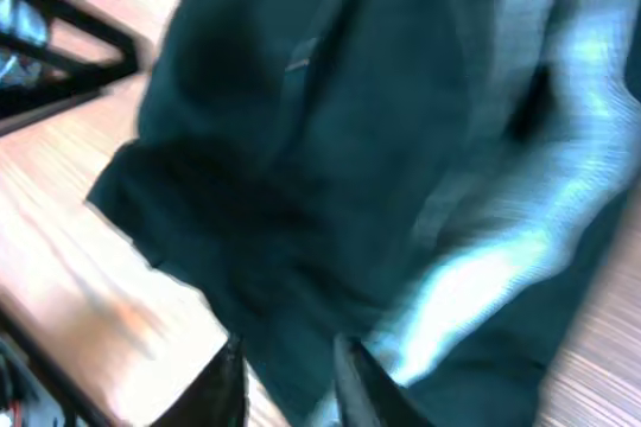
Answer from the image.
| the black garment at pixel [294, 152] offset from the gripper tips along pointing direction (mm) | 163 |
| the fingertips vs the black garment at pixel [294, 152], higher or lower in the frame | lower |
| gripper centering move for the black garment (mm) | 4 to the left / 5 up |
